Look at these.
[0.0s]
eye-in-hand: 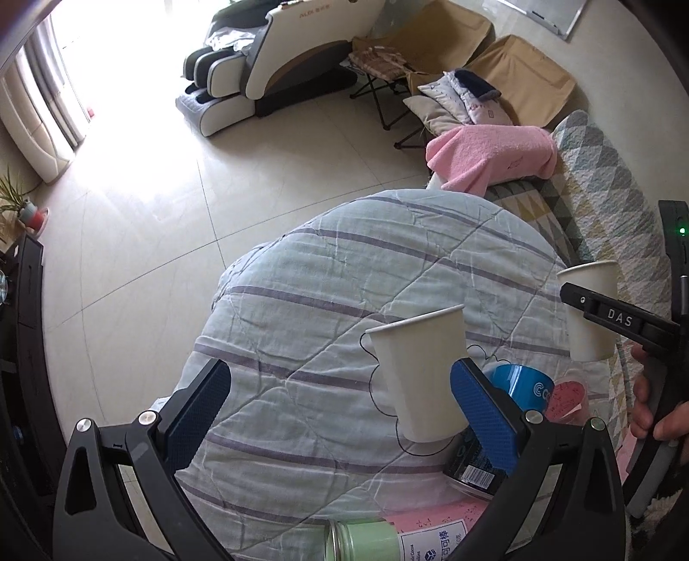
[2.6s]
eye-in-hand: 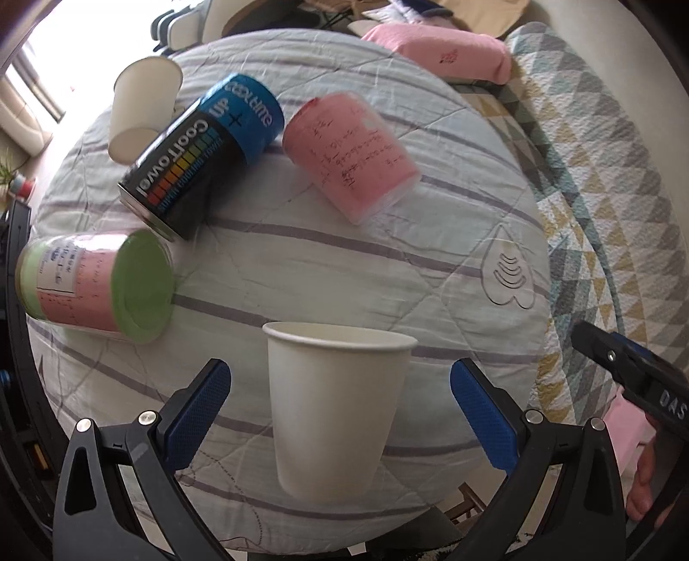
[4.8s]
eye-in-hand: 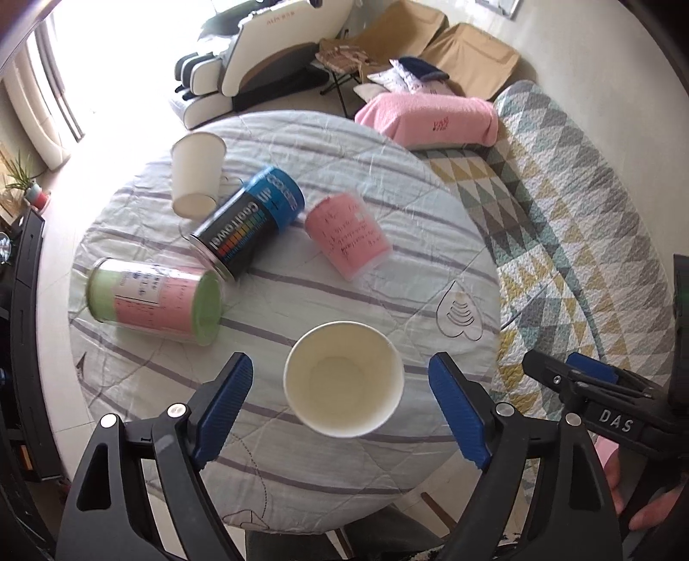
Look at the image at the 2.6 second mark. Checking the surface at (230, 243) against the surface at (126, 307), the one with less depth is the surface at (126, 307).
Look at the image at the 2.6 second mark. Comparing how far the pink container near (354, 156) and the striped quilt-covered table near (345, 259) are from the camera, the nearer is the pink container.
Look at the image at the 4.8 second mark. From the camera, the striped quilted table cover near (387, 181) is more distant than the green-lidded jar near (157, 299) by 16 centimetres.
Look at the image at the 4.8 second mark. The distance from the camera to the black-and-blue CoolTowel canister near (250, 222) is 22 centimetres.
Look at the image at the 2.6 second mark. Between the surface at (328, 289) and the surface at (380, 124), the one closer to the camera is the surface at (380, 124).
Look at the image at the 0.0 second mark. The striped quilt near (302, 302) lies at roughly 21 centimetres from the camera.
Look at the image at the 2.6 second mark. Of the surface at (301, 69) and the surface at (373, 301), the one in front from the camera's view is the surface at (373, 301).
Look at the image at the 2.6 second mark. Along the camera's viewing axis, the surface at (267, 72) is 20 centimetres out.
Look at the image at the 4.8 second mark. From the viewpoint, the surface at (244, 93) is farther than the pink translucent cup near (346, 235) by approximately 108 centimetres.
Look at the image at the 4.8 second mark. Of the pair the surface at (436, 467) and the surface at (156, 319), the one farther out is the surface at (436, 467).
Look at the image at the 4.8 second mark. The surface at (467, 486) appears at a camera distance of 76 centimetres.
